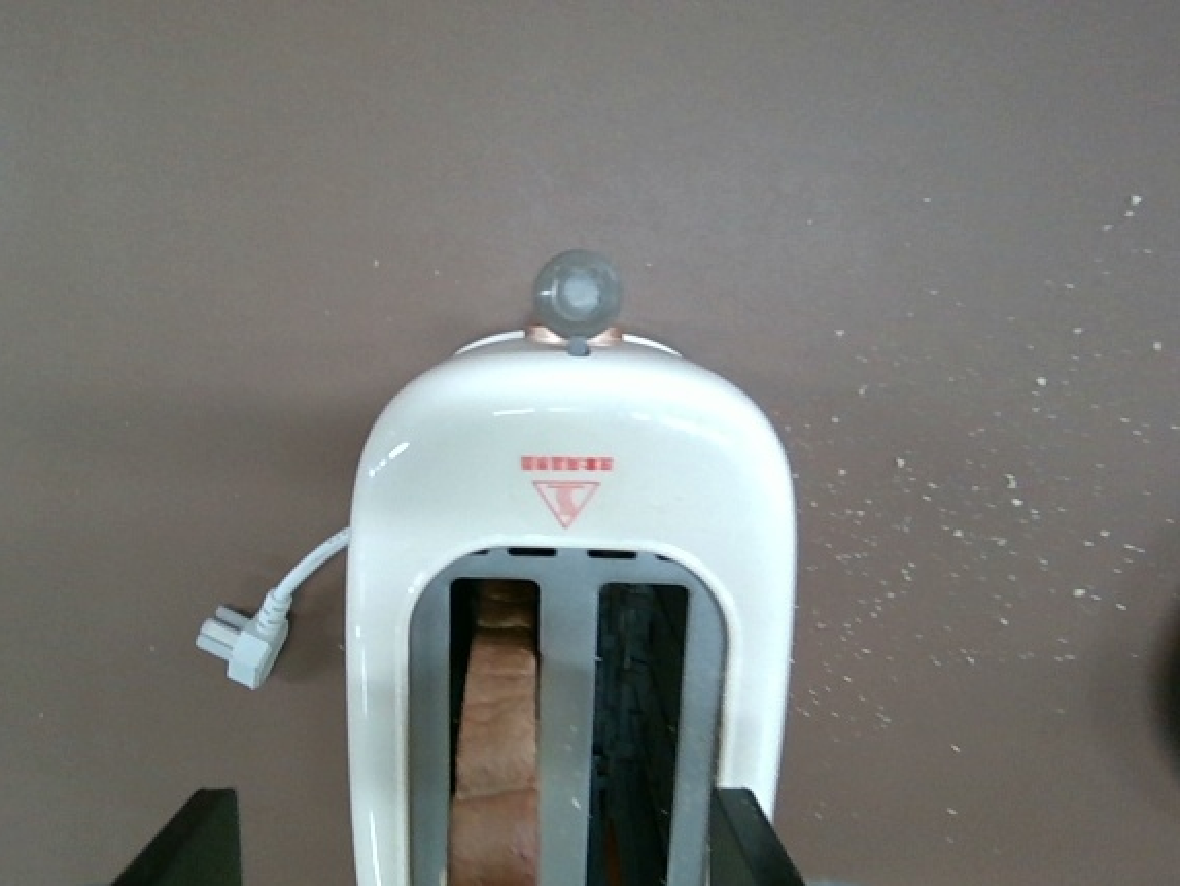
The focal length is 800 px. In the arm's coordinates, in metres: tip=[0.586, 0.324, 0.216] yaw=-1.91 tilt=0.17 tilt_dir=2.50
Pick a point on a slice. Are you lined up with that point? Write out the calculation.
Slice: at (499, 825)
Spot straight below the gripper: (486, 756)
Error right in the picture ≈ 0.004 m
Error up in the picture ≈ -0.007 m
Picture right, in the arm's axes = (cos(yaw), sin(yaw)) = (cos(-1.91), sin(-1.91)) = (-0.333, -0.943)
Picture up, in the arm's axes = (-sin(yaw), cos(yaw)) = (0.943, -0.333)
Move = error right * picture right + error up * picture up = 0.004 * (-0.333, -0.943) + (-0.007) * (0.943, -0.333) = (-0.008, -0.001) m
Goal = tip + move = (0.586, 0.324) + (-0.008, -0.001) = (0.578, 0.323) m
Distance to move = sqrt((-0.008)^2 + (-0.001)^2) = 0.008 m
Lined up (within 0.02 m)? 0.008 < 0.02, so yes
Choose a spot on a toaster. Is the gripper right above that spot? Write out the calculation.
Toaster: at (563, 516)
Spot straight below the gripper: (486, 756)
Error right in the picture ≈ 0.017 m
Error up in the picture ≈ 0.044 m
Picture right, in the arm's axes = (cos(yaw), sin(yaw)) = (cos(-1.91), sin(-1.91)) = (-0.333, -0.943)
Picture up, in the arm's axes = (-sin(yaw), cos(yaw)) = (0.943, -0.333)
Move = error right * picture right + error up * picture up = 0.017 * (-0.333, -0.943) + 0.044 * (0.943, -0.333) = (0.036, -0.031) m
Goal = tip + move = (0.586, 0.324) + (0.036, -0.031) = (0.622, 0.293) m
Distance to move = sqrt(0.036^2 + (-0.031)^2) = 0.048 m
Lined up (within 0.02 m)? 0.048 >= 0.02, so no
